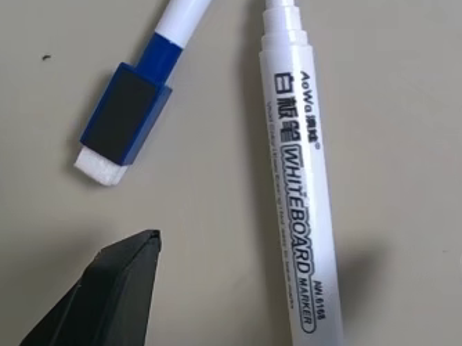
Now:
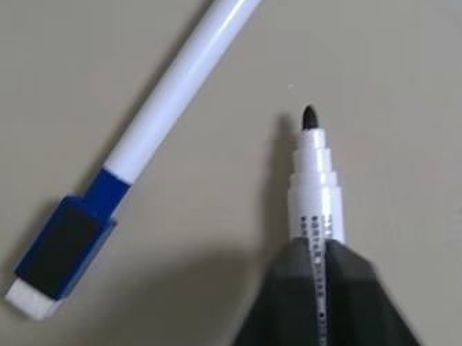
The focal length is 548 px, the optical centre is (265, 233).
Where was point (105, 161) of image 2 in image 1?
[156, 27]
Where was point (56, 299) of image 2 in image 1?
[121, 165]
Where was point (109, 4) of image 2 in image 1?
out of view
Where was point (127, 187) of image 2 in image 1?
[180, 51]
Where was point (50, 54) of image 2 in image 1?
out of view
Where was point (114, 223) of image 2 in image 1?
[169, 89]
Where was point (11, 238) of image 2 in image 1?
[75, 111]
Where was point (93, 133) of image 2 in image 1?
out of view
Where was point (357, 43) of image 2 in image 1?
out of view
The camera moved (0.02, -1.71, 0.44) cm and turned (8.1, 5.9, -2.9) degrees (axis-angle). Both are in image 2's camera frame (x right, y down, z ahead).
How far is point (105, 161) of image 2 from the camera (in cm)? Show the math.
Match in image 1: (156, 27)
Lens distortion: small
Corrected for the turn = (156, 27) rotated by (-8.1, -5.9, 2.9) degrees = (110, 101)
Shift in y = 101 - 161 = -60 px
Pixels from centre = 101 - 233 = -132 px
Depth = (focal length × move down - pixels from centre × move ahead) / shift = (548 × (-1.71) - (-132) × 0.44) / (-60) = (-937.08 - (-58.08)) / (-60) = -879 / (-60) = 14.7 cm
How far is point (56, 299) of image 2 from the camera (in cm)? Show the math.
Match in image 1: (121, 165)
Lens distortion: small
Corrected for the turn = (121, 165) rotated by (-8.1, -5.9, 2.9) degrees = (62, 233)
Shift in y = 233 - 299 = -66 px
Pixels from centre = 233 - 233 = 0 px
Depth = (focal length × move down - pixels from centre × move ahead) / shift = (548 × (-1.71) - 0 × 0.44) / (-66) = (-937.08 - 0) / (-66) = -937.08 / (-66) = 14.2 cm
